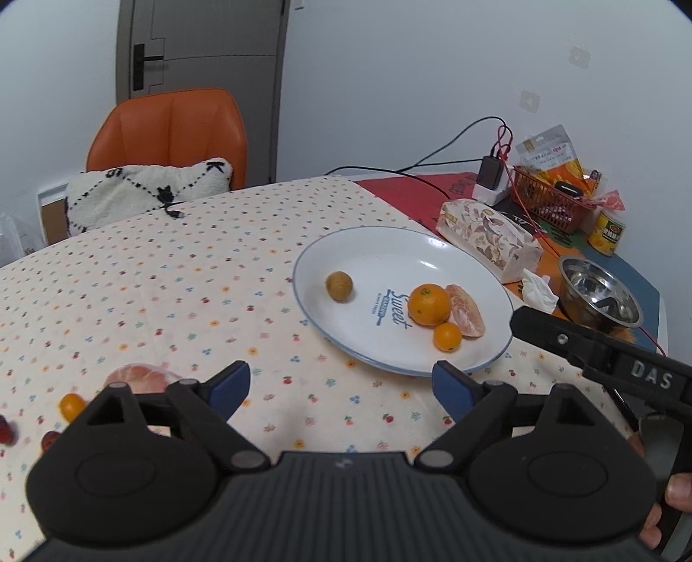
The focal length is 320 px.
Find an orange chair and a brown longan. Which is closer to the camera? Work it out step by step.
Orange chair: pixel (169, 130), depth ≈ 73.5 cm
Brown longan: pixel (338, 285), depth ≈ 29.1 cm
Depths: 29.1 < 73.5
Closer: brown longan
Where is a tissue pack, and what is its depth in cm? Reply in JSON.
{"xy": [489, 236], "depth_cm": 37.5}
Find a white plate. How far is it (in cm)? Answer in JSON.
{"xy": [381, 247], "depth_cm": 35.9}
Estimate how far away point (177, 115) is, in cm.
72.6
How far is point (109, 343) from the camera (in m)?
0.232
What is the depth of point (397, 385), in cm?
24.4
